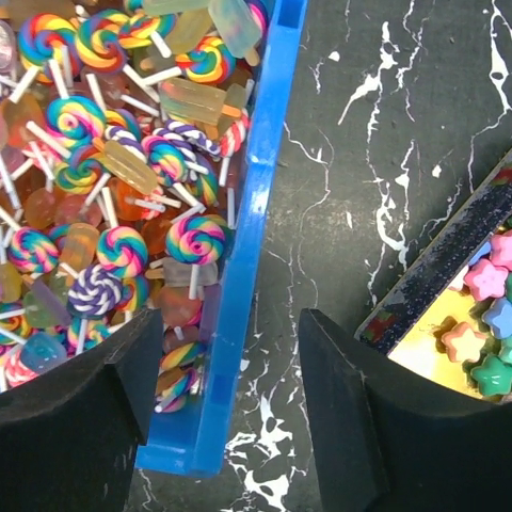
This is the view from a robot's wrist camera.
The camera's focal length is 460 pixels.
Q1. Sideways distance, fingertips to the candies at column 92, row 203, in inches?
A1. left by 2.6 inches

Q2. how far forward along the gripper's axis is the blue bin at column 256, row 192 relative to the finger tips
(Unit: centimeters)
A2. approx. 4.1 centimeters

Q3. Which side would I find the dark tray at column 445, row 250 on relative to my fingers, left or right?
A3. right

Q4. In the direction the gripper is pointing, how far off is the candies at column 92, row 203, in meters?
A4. approx. 0.083 meters

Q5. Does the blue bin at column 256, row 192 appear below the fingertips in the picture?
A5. no

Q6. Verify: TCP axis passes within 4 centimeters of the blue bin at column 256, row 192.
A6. yes

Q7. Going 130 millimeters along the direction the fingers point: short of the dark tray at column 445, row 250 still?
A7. no

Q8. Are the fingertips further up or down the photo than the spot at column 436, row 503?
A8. up

